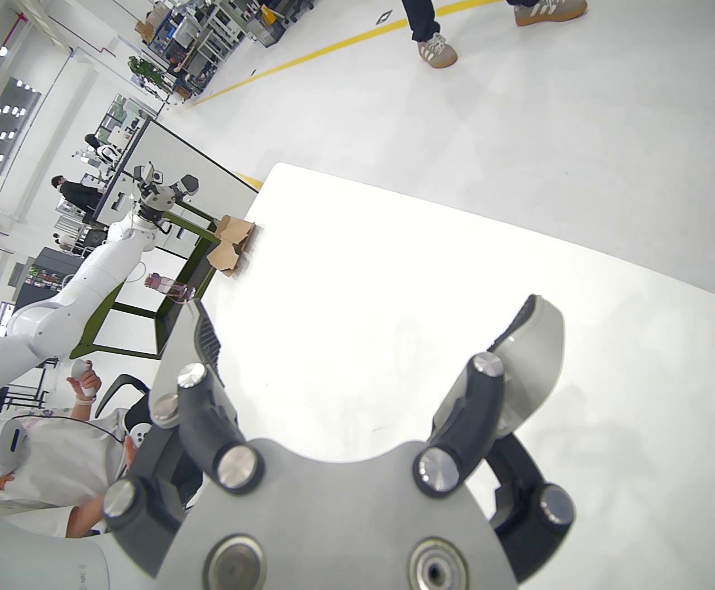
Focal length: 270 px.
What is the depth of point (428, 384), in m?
0.31
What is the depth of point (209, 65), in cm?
432.9
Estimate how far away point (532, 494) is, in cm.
6.4
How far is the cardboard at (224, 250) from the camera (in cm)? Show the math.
Actual size ~ 14.3 cm
Edges: (217, 269), (239, 219)
Apparent size = sqrt((239 - 217)**2 + (269 - 219)**2) = 55 px
Depth = focal length * actual size / apparent size = 270 * 14.3 / 55 = 70.2 cm
